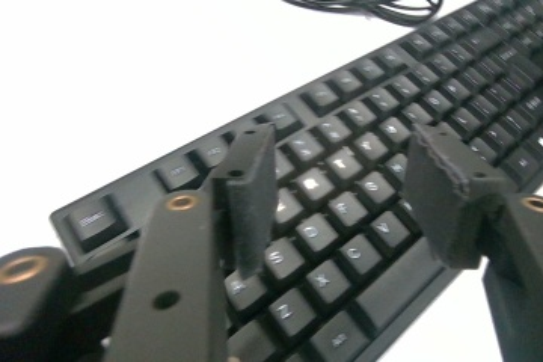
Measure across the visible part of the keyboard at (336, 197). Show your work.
Real span ≈ 13.0 cm
Edge pixels: (285, 95), (402, 329)
Span in the image = √((402 - 285)² + (329 - 95)²) = 262 px
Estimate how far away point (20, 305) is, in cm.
5.5
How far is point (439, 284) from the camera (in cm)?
14.7
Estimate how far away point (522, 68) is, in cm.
22.2
